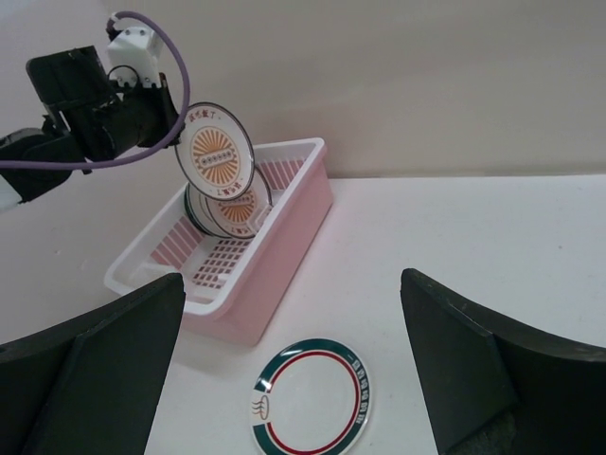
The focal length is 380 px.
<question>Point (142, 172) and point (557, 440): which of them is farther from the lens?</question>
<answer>Point (142, 172) lies farther out.</answer>
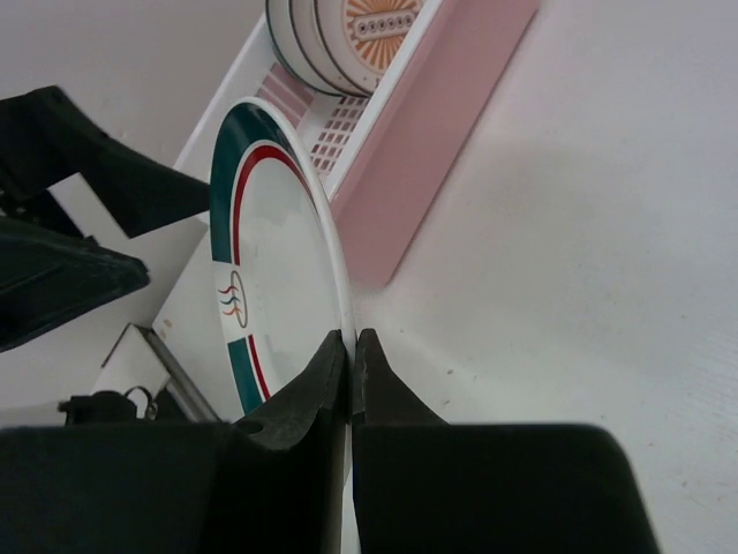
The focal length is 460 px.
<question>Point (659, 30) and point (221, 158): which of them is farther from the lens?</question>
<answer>Point (659, 30) lies farther out.</answer>
